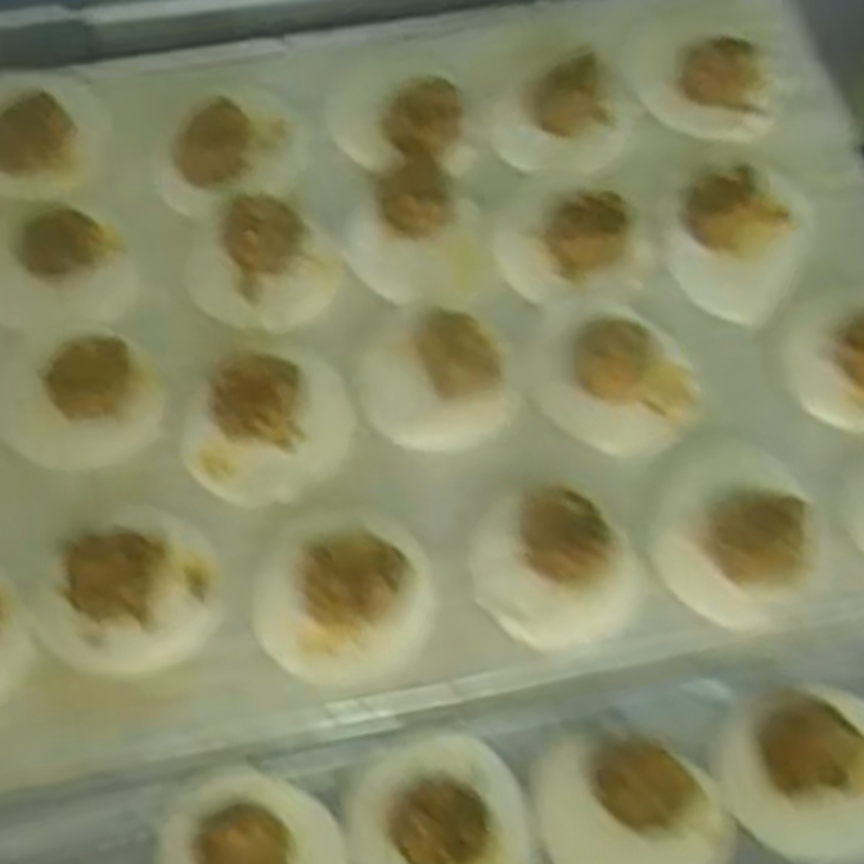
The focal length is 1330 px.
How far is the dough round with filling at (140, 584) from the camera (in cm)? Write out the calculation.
Endpoints: (36, 594), (223, 595)
True size ≈ 8.6 cm
Size in pixels = √((223 − 36)² + (595 − 594)²) = 187 px
Depth = focal length × true size / size in pixels = 1330 × 8.6 / 187 = 61.2 cm
